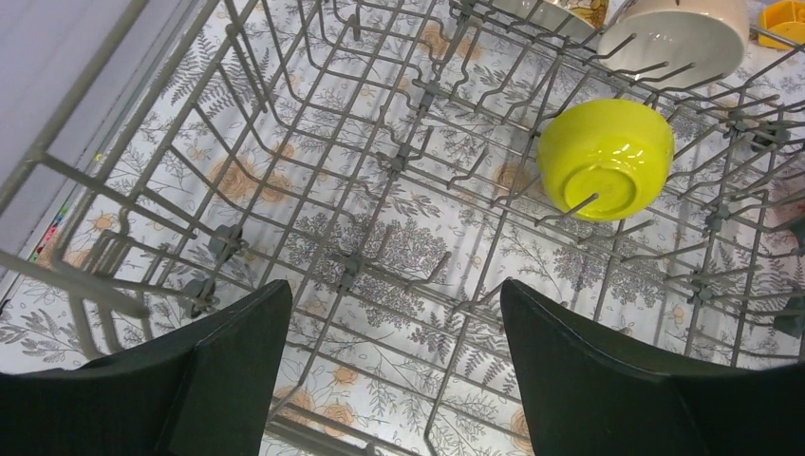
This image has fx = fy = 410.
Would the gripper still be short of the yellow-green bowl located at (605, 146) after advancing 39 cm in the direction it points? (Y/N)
N

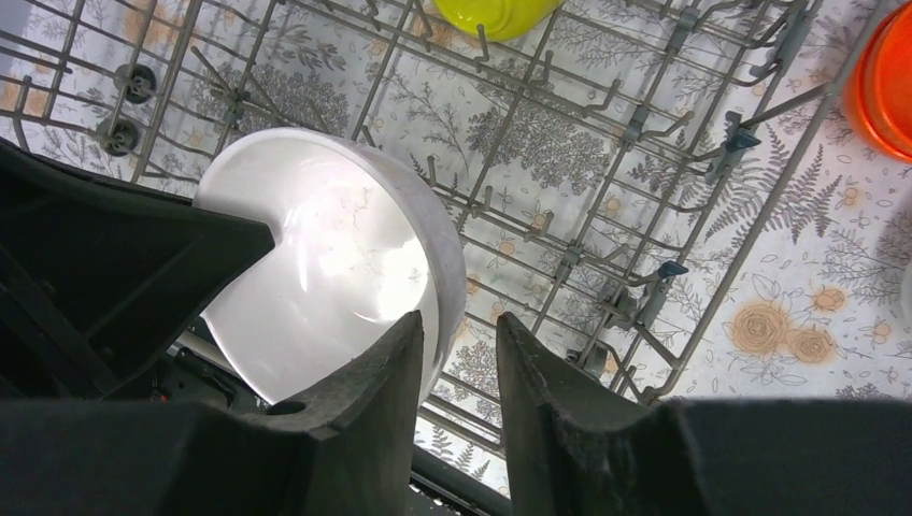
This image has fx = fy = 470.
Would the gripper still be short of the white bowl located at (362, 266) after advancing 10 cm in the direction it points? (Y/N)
N

